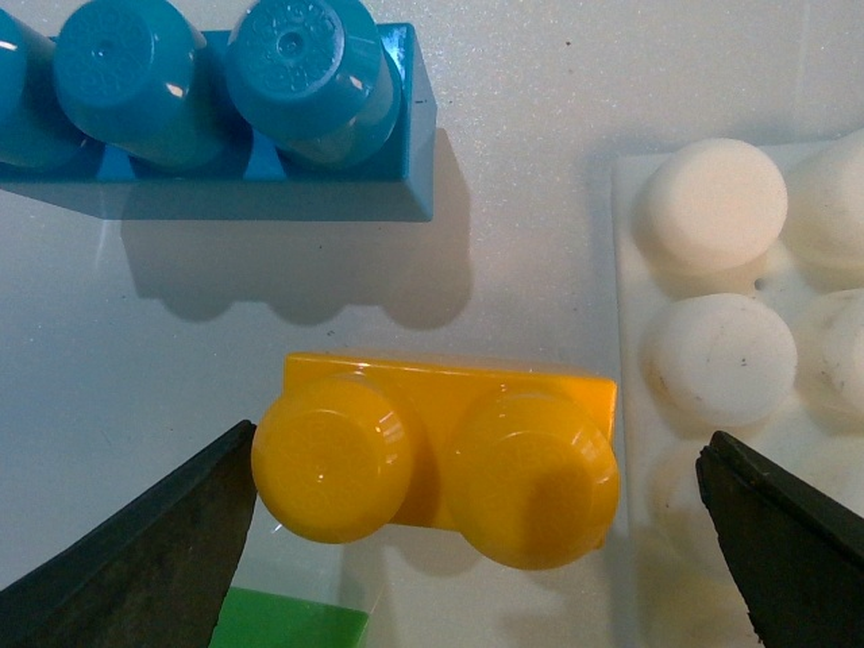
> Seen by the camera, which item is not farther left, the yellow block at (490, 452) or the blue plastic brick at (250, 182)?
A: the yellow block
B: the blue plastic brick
A
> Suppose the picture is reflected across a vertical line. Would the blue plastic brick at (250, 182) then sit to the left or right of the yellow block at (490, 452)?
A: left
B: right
B
